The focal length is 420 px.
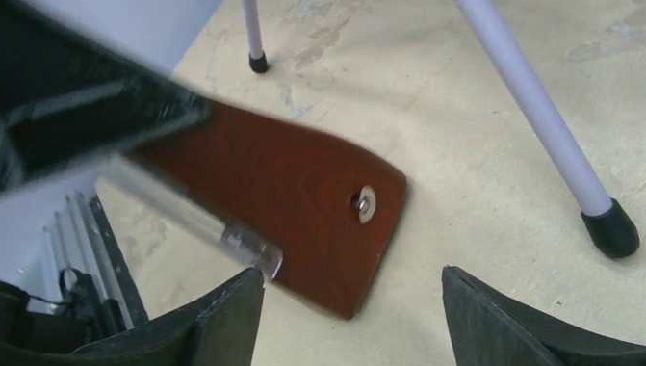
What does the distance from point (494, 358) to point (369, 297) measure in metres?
0.188

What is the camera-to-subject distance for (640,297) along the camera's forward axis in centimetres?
18.2

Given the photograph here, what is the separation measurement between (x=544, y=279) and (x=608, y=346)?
0.527 feet

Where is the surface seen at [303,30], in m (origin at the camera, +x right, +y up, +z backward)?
(-0.020, 0.167, -0.456)

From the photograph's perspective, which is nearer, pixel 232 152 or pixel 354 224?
pixel 232 152

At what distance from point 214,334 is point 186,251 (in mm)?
353

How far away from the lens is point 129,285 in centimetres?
47.5

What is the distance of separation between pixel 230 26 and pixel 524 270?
0.501m

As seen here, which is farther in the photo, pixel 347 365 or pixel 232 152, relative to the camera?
pixel 347 365

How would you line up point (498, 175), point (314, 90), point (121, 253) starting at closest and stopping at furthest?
point (498, 175) → point (314, 90) → point (121, 253)

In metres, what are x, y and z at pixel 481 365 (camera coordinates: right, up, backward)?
(0.039, -0.045, -0.100)

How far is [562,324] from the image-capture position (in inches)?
3.38

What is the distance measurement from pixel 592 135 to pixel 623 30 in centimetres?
7.2

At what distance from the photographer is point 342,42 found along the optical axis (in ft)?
1.325

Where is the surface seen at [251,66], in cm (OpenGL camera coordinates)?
(-7.7, 12.8, -46.5)

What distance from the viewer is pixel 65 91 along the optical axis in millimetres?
163

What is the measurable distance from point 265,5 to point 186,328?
0.521 m

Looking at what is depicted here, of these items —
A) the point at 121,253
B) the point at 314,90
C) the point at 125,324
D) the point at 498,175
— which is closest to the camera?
the point at 498,175

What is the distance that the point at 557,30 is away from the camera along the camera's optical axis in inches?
10.31

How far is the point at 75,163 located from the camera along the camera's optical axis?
0.542 feet

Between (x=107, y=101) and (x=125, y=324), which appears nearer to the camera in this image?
(x=107, y=101)

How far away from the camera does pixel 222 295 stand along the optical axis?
0.110 m

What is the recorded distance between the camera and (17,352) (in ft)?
0.143
